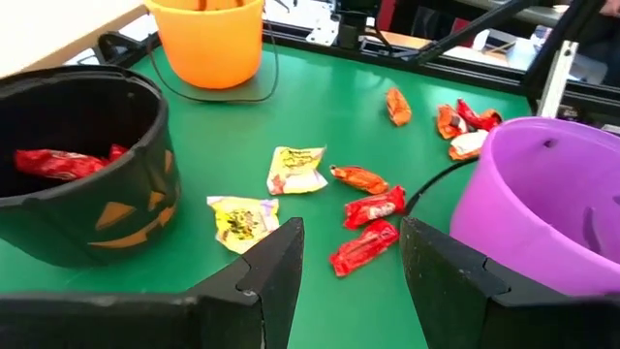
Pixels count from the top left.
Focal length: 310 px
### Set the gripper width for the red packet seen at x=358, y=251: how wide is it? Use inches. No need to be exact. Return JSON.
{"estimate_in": 1}

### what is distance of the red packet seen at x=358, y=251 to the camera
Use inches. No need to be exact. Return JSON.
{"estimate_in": 13}

